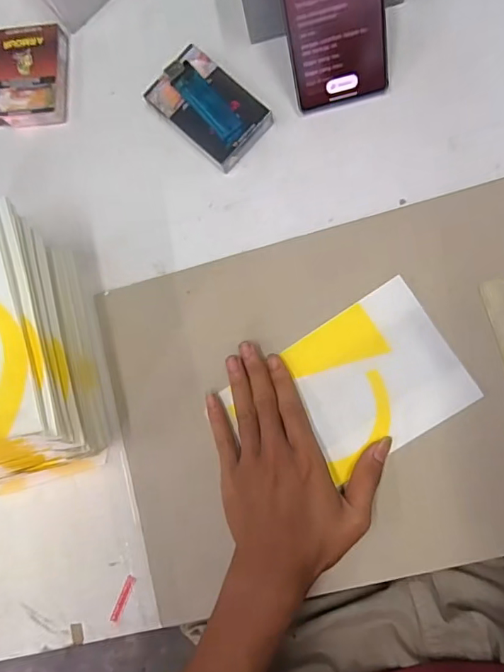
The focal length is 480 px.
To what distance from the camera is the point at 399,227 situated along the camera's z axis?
1.271 feet

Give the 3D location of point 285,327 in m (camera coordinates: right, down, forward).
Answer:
(0.029, -0.007, 0.401)

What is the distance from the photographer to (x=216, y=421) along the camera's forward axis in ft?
1.283

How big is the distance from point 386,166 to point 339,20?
0.374ft

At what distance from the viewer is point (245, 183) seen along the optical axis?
426mm

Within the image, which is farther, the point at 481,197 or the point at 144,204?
the point at 144,204

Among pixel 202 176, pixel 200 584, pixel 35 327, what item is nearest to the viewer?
pixel 35 327

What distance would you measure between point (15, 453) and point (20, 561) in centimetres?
15.8

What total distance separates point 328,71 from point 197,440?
32.5 centimetres

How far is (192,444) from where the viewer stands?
1.335 ft

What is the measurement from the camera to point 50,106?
44.3cm

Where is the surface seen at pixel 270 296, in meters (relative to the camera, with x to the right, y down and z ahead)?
(0.016, -0.033, 0.404)

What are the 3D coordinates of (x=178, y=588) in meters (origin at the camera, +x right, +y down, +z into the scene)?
(-0.061, 0.211, 0.390)

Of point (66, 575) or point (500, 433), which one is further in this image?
point (66, 575)

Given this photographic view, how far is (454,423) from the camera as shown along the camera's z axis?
14.69 inches

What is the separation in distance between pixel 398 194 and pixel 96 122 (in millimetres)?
285

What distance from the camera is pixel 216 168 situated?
426 millimetres

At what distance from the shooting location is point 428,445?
0.374 m

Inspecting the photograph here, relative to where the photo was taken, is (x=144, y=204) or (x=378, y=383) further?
(x=144, y=204)

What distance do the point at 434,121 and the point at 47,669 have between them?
1398 millimetres

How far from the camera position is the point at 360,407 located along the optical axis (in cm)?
38.0

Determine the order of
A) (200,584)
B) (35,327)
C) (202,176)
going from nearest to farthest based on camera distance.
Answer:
(35,327)
(200,584)
(202,176)

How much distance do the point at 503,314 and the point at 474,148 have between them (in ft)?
0.464
